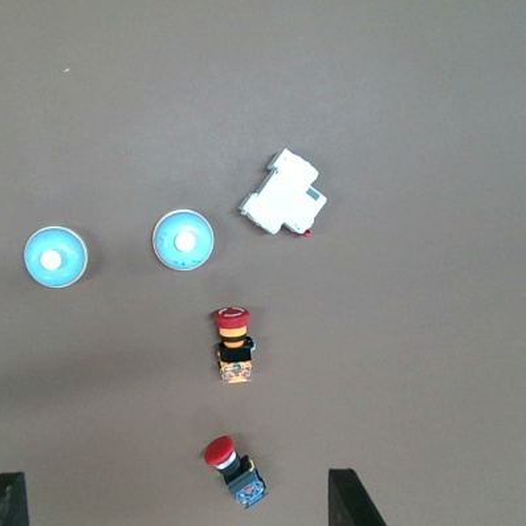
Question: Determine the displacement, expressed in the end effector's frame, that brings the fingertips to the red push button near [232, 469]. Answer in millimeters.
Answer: 39 mm to the right, then 184 mm down, then 391 mm forward

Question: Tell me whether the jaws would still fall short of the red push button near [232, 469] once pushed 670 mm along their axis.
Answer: nope

